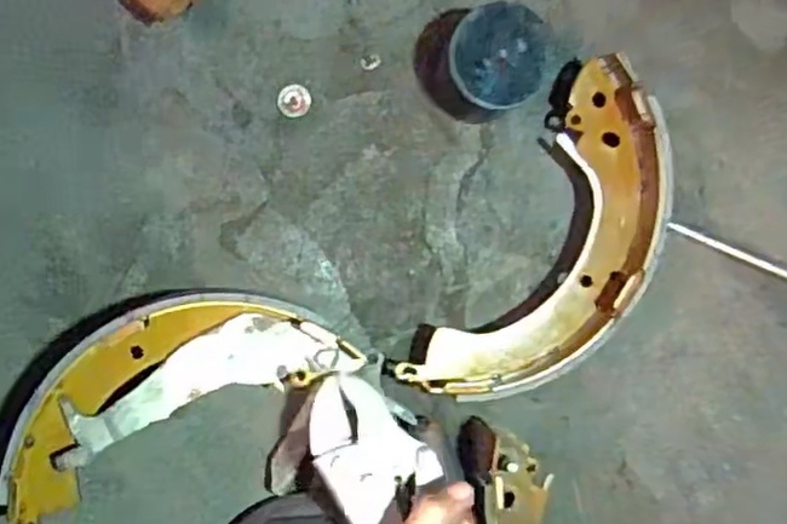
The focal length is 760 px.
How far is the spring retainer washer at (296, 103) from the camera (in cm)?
47.8
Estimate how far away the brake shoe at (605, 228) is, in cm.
47.3
